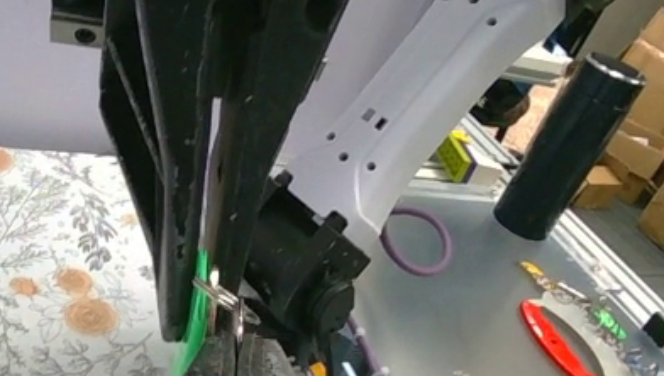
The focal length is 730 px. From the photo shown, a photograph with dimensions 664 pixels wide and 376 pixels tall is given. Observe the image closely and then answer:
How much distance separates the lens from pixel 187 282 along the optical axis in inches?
6.52

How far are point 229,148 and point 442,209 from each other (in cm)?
71.6

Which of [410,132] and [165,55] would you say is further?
[410,132]

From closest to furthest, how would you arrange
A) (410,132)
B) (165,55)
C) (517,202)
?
(165,55)
(410,132)
(517,202)

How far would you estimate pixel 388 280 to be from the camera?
2.303 ft

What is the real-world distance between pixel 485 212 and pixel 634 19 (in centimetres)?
362.4

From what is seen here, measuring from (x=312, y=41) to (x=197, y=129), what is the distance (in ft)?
0.104

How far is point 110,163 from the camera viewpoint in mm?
707

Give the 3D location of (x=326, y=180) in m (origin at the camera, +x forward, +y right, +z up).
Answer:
(0.450, -0.005, 0.004)

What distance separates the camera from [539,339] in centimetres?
70.0

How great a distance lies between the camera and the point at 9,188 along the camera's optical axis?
61.5 centimetres

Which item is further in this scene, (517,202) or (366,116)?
(517,202)

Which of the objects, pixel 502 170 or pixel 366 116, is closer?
pixel 366 116

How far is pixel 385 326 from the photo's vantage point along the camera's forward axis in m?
0.642

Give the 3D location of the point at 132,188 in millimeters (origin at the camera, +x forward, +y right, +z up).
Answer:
(193, -54, 0)

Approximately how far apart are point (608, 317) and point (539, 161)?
186mm

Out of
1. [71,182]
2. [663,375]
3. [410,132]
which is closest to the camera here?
[410,132]

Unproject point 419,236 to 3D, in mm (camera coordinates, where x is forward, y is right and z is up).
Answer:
(796, 91, -53)

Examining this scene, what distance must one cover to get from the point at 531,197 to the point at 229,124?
0.742 meters

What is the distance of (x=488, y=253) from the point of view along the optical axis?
0.816 meters

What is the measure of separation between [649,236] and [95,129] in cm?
298.5

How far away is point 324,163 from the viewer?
0.453 m

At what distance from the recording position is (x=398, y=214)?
820mm
